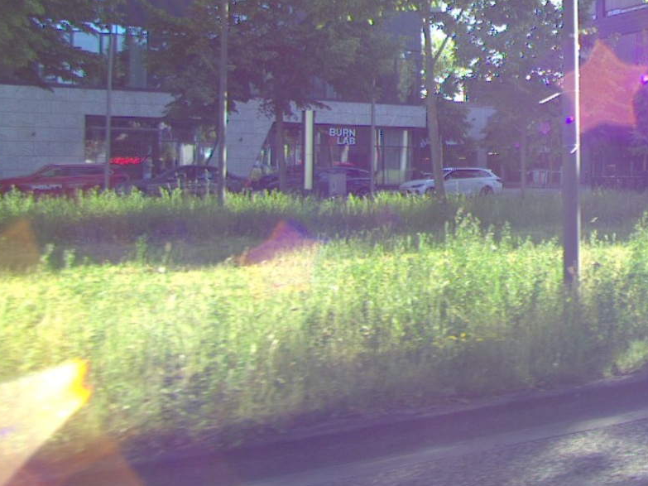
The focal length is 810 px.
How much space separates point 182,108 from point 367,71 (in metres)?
6.30

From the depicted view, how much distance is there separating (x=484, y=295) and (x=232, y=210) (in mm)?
9114

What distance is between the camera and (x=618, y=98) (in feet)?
171

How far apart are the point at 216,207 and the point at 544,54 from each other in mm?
18562

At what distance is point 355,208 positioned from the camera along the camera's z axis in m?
15.7

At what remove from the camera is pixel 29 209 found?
14.1 m

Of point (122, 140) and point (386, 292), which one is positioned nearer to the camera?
point (386, 292)

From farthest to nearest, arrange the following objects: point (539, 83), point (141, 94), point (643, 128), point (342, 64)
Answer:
point (643, 128) → point (141, 94) → point (539, 83) → point (342, 64)

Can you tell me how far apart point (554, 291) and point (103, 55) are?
2278cm

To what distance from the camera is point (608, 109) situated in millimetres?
56138

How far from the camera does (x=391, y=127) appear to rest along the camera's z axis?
45.3 m

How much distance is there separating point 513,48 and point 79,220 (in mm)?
20199

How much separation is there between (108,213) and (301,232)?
10.6 feet

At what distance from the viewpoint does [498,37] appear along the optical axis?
2962cm

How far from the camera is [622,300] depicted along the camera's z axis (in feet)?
19.3

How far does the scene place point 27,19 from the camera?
24.6 metres

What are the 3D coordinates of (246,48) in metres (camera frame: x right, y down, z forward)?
(-2.50, -6.14, 27.22)

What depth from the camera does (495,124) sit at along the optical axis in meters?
54.5

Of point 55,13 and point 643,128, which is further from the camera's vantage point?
point 643,128

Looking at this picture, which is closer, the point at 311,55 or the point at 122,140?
the point at 311,55

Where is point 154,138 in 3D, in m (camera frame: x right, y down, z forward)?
(-9.13, -5.62, 47.40)

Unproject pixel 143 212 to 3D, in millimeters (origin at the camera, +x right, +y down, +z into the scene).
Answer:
(-2854, -511, 14147)

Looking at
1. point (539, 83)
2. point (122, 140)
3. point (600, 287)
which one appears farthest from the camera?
point (122, 140)
